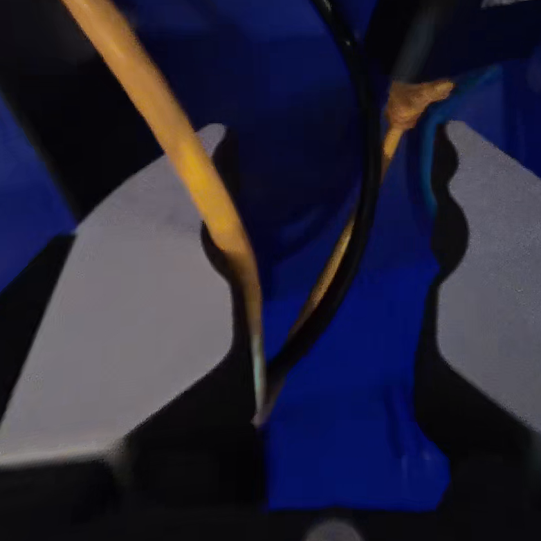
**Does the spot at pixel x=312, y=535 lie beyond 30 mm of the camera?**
Yes

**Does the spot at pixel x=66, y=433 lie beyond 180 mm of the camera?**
No

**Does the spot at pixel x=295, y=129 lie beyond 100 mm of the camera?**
Yes

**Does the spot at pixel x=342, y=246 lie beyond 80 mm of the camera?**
Yes

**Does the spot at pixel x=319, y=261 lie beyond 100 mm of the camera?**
Yes

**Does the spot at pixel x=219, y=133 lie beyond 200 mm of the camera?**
No

